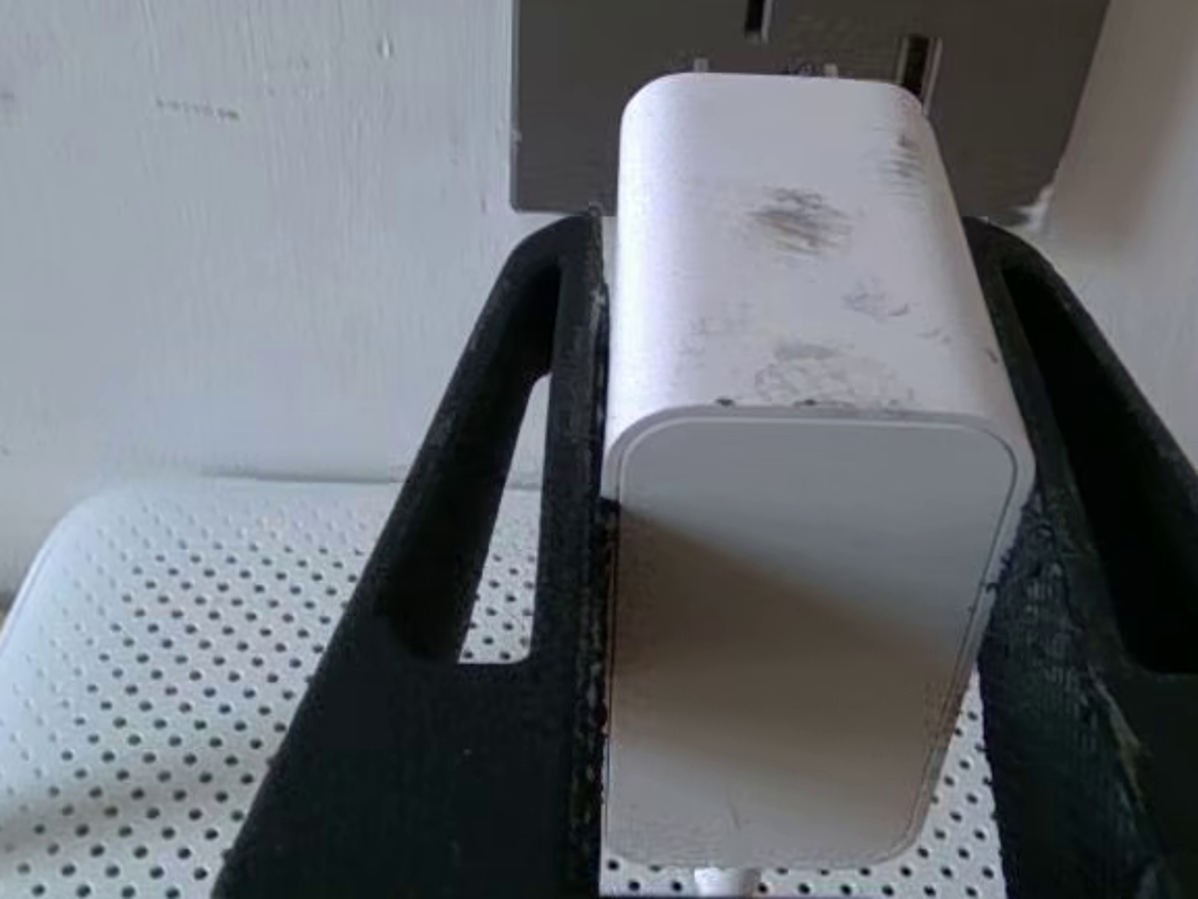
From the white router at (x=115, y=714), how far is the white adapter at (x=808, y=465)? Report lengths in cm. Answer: 17.6 cm.
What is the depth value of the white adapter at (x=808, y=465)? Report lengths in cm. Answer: 8.5 cm.
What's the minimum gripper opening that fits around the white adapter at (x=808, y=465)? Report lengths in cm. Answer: 2.8 cm.
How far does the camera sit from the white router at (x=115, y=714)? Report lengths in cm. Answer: 22.0 cm.
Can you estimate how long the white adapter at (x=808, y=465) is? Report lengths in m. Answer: 0.067 m.
